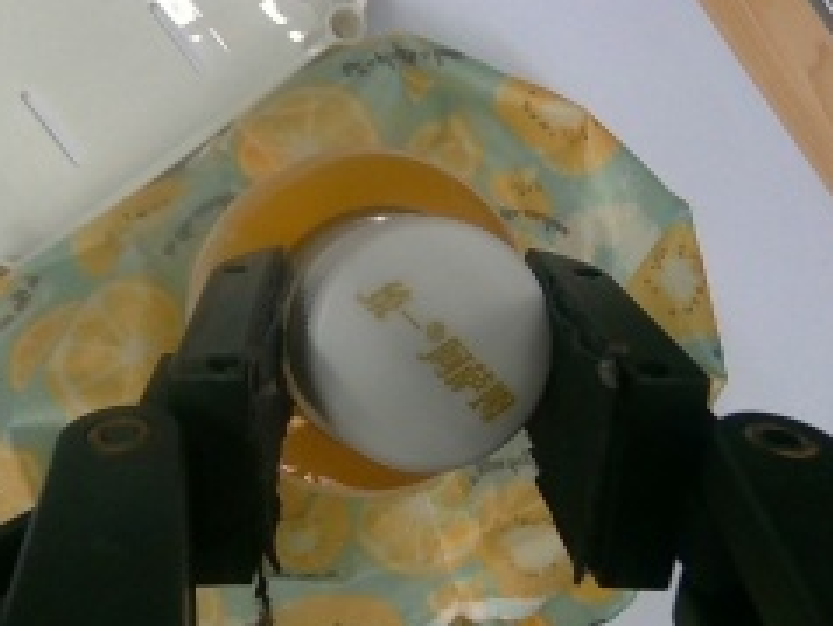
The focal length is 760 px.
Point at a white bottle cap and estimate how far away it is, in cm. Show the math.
Location: (418, 330)
Opposite edges: (288, 342), (547, 342)
Apparent span = 547 - 288 = 259 px
True span ~ 3.2 cm
Depth = focal length * true span / apparent span = 760 * 3.2 / 259 = 9.4 cm
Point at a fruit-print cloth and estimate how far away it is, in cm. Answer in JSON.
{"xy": [428, 596], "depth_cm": 25.7}
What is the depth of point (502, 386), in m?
0.092
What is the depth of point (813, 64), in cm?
40.7
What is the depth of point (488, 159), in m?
0.292
